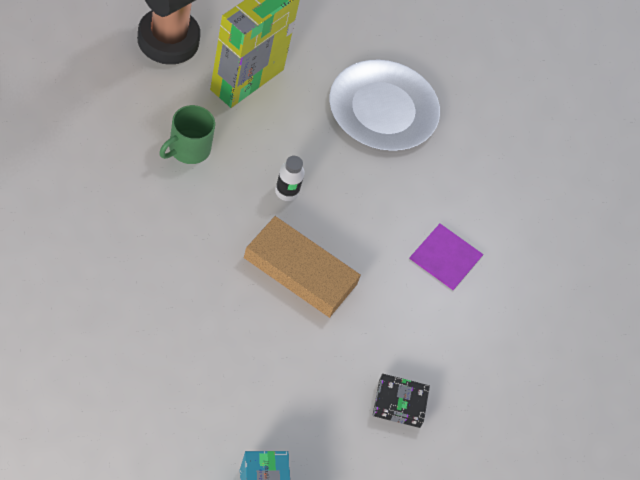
The estimated depth of the mug @ 190,135 from the camera is 8.5 feet.
In this image, the depth of the spot at 447,257 is roughly 8.4 feet.
The estimated depth of the bottle @ 290,179 from the camera is 8.2 feet.
From where the picture was taken, the box @ 251,47 is about 8.3 feet away.
